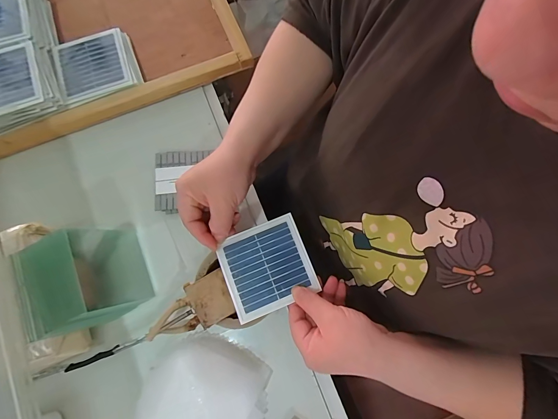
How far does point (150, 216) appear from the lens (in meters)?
0.421

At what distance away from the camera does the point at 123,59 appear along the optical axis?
0.456 metres

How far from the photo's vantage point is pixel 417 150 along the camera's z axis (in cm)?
24.0

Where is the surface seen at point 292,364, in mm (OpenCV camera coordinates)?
(17, 184, 375)

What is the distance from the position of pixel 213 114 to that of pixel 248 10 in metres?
0.742

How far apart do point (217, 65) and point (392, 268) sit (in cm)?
35.3

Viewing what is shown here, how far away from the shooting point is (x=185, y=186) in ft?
1.091

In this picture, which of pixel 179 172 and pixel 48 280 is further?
pixel 179 172

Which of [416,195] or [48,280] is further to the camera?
[48,280]

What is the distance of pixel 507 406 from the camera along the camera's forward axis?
0.276 m

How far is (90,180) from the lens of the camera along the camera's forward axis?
1.458 feet

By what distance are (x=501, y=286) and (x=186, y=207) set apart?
0.946 feet

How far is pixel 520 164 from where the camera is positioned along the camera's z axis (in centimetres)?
18.7

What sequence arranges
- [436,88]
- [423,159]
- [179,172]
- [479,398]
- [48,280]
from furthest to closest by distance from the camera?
[179,172]
[48,280]
[479,398]
[423,159]
[436,88]

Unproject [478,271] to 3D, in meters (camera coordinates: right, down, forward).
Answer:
(0.150, 0.046, 0.227)

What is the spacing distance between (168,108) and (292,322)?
1.109 feet

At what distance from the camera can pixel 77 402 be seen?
375 millimetres

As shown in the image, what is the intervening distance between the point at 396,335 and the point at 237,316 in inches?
6.69

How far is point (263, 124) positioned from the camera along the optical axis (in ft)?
1.120

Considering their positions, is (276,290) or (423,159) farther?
(276,290)

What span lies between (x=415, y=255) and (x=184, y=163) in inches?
12.21

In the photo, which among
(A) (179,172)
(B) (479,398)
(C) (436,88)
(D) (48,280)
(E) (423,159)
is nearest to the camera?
(C) (436,88)

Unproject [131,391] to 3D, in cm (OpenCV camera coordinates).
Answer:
(-16.6, 20.7, 37.2)
